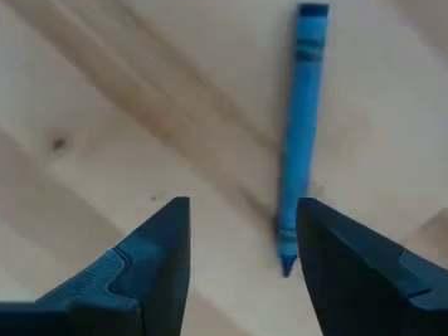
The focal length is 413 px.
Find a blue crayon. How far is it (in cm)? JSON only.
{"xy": [299, 130], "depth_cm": 13.0}
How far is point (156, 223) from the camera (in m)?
0.09
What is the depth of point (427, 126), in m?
0.13
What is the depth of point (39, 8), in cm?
11.7
